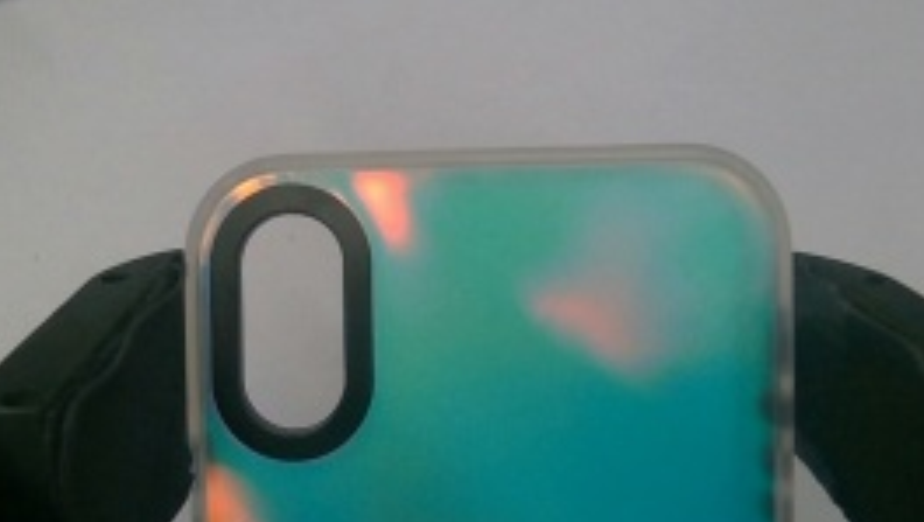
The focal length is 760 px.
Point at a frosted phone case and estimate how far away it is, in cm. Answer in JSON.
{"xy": [519, 513], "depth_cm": 8.1}
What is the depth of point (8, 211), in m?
0.186
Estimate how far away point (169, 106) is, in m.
0.205
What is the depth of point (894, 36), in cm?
23.2
